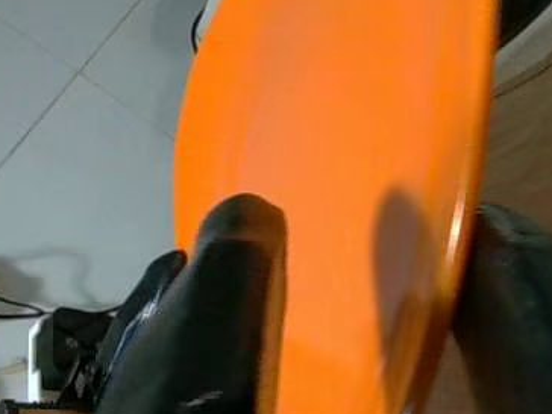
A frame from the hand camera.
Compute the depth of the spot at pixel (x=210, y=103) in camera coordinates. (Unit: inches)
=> 10.8 in.
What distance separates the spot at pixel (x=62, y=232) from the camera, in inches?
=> 32.2 in.
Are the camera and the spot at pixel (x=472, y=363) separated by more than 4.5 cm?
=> Yes.
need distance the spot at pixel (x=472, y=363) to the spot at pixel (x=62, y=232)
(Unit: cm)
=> 80.1 cm.
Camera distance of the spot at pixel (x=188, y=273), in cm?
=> 7.6 cm.
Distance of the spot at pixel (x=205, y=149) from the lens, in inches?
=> 10.8 in.
